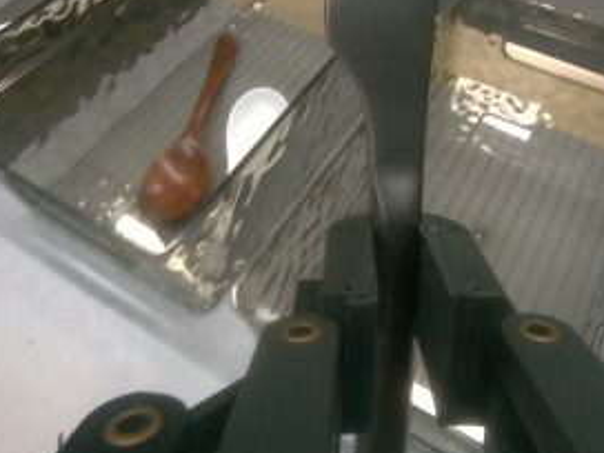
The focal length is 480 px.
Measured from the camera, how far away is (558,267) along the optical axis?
0.277 meters

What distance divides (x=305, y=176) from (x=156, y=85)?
15.2cm

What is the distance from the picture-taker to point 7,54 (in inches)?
12.41

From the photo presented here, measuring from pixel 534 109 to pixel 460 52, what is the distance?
2.71 inches

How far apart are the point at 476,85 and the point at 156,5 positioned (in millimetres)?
250

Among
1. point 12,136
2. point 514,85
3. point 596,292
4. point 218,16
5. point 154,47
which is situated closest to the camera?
point 596,292

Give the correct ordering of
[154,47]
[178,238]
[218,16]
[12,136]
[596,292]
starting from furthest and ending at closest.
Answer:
[218,16] → [154,47] → [12,136] → [596,292] → [178,238]

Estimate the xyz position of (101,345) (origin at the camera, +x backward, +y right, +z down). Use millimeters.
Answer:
(-281, -111, 66)

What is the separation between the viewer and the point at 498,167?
31.6 cm

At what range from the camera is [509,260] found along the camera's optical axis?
282 millimetres

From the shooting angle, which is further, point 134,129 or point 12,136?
point 134,129

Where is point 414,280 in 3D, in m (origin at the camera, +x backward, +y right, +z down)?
(-0.086, 0.020, 0.010)

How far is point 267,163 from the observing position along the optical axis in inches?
10.25

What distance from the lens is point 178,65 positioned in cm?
38.9

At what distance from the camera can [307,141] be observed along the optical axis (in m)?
0.290

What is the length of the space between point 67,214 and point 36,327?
0.298 feet

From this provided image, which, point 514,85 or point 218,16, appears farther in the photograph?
point 218,16

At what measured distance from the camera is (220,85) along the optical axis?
369mm

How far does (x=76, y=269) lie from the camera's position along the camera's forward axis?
308mm

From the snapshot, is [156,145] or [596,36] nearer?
[596,36]

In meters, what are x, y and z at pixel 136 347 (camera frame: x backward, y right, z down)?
(-0.279, -0.091, 0.067)

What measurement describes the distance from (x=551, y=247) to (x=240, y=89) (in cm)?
24.7

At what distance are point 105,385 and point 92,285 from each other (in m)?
0.062
